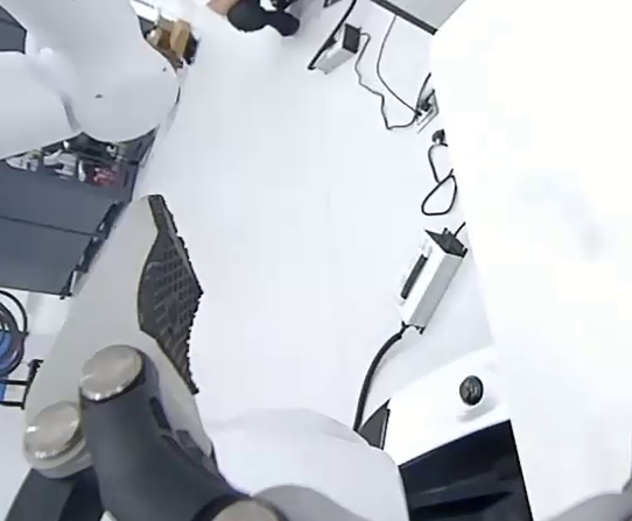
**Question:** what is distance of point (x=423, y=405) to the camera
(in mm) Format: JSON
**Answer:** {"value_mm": 1109}

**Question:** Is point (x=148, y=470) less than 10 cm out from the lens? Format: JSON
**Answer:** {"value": true}

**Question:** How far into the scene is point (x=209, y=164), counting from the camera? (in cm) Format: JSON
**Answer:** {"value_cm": 398.3}

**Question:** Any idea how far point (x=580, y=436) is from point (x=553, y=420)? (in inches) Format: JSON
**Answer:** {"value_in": 1.1}

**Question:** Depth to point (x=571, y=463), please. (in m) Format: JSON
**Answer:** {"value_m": 0.405}

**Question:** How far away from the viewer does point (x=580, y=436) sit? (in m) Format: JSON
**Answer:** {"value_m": 0.403}

